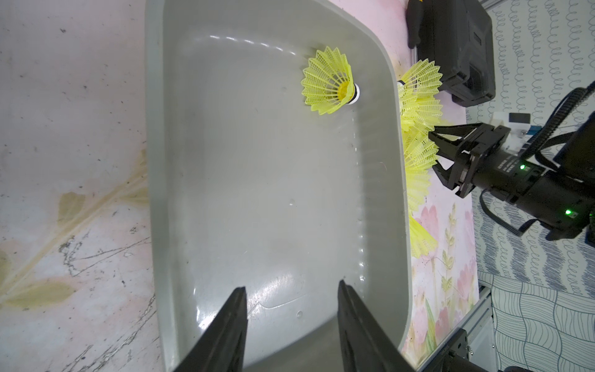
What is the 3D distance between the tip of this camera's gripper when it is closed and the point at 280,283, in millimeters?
137

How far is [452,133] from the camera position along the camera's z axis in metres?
0.336

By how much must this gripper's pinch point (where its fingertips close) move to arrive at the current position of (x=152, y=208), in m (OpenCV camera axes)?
(-0.077, -0.036, 0.018)

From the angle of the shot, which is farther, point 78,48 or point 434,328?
point 434,328

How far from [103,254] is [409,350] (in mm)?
451

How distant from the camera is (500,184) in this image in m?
0.281

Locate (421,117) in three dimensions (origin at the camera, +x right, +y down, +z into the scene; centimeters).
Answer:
(20.0, -9.4, 32.5)

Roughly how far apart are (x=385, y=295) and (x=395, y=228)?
0.084 m

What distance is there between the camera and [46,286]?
5.23 inches

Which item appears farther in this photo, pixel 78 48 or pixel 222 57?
pixel 222 57

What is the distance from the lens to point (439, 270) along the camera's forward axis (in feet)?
1.397

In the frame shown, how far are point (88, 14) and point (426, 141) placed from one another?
1.283ft

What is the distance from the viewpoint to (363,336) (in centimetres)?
6.6

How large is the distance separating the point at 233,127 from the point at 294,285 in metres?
0.171

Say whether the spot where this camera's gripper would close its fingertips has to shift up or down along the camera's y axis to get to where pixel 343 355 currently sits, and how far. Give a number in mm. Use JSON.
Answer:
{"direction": "down", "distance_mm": 19}

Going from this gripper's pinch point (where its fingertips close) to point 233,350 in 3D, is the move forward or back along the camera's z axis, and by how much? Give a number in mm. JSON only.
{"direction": "back", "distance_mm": 19}

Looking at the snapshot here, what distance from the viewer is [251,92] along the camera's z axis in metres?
0.211

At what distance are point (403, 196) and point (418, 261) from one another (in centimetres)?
20.5

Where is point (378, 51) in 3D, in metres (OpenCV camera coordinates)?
(0.098, -0.139, 0.238)

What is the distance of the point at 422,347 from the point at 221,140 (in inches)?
18.66

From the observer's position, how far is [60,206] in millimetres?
138

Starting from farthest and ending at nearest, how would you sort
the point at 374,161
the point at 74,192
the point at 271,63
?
the point at 374,161 → the point at 271,63 → the point at 74,192

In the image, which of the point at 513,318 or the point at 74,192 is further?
the point at 513,318

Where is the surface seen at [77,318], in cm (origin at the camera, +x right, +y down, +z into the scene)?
(-14.5, 8.7, 14.0)

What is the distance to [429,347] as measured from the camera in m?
0.391

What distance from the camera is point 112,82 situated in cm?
15.5

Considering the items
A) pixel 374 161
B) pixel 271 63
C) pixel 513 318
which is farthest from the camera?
pixel 513 318
